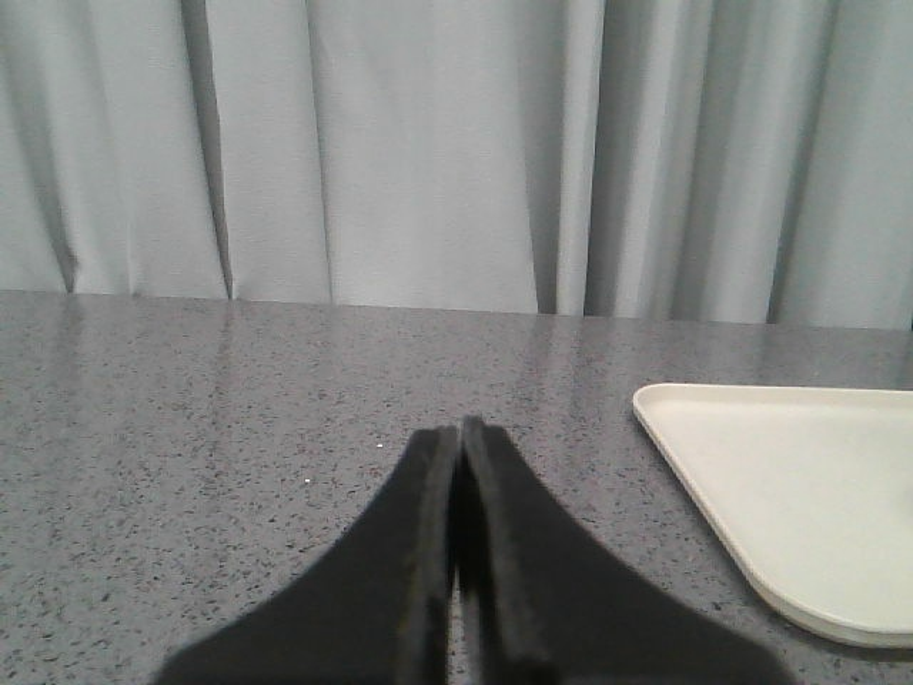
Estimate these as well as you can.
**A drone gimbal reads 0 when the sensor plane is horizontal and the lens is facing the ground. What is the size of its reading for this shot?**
72°

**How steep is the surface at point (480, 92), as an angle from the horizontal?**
87°

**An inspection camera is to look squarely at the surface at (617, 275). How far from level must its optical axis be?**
1°

